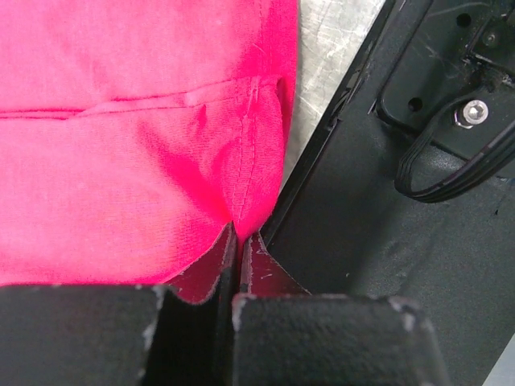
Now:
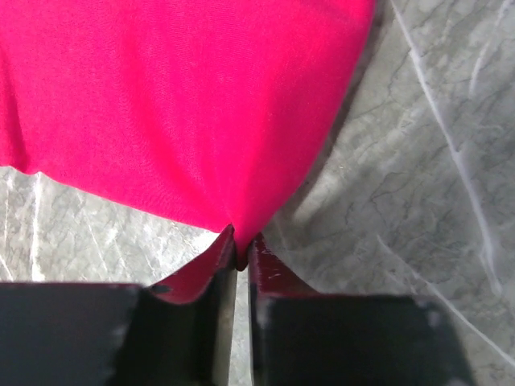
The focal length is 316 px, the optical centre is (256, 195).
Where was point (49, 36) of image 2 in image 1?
out of view
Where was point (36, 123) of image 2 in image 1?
out of view
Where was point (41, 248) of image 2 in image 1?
out of view
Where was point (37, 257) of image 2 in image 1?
out of view
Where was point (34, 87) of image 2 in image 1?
out of view
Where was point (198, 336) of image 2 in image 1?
on the gripper
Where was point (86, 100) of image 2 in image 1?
out of view
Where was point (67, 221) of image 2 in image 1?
out of view
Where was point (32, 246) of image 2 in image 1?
out of view
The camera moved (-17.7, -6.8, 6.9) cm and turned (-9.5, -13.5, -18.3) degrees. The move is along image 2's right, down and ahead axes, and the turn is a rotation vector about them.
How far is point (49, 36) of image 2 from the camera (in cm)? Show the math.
Match in image 1: out of view, so can't triangulate
Depth ≈ 17.0 cm
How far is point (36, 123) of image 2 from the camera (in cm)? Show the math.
Match in image 1: out of view, so can't triangulate
Depth ≈ 18.3 cm
